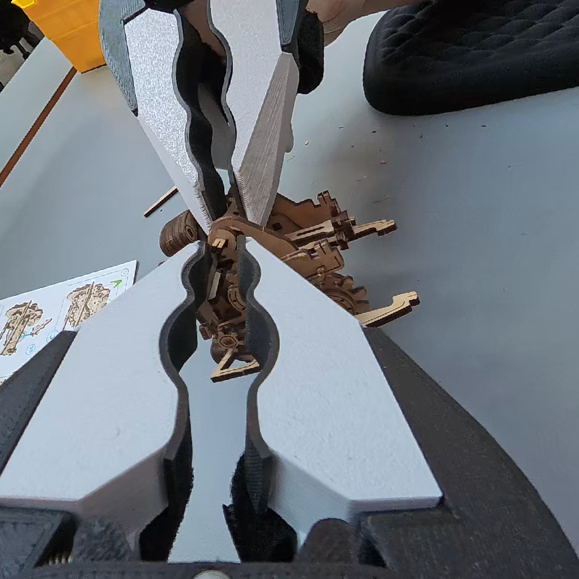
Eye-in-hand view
I want to know how far the surface at (448, 220) is from the camera.
a) 38.3 cm
b) 61.0 cm
c) 97.0 cm
d) 24.1 cm
d)

The surface at (38, 195) is how far from the camera?
a) 40.6 cm
b) 65.7 cm
a)

What is the distance between the camera and the surface at (25, 202)?
a) 408.9 cm
b) 40.7 cm
c) 87.9 cm
d) 189.5 cm
b)

Need the closer of the surface at (32, 504) and the surface at (23, 190) to the camera.
a) the surface at (23, 190)
b) the surface at (32, 504)
b)

Camera-to-surface at (324, 461) range?
a) 10.1 cm
b) 14.4 cm
c) 4.9 cm
d) 7.1 cm
d)

What's the length of the vector from the surface at (448, 220) to the surface at (23, 190)?
a) 19.0 cm
b) 82.8 cm
c) 39.7 cm
c)

Taking depth into account, what's the distance between the surface at (324, 461) and the surface at (32, 504)?
a) 4.3 cm
b) 6.9 cm
a)

Need depth of the surface at (17, 97) from the camera.
a) 242.9 cm
b) 119.5 cm
c) 58.8 cm
d) 29.0 cm
c)

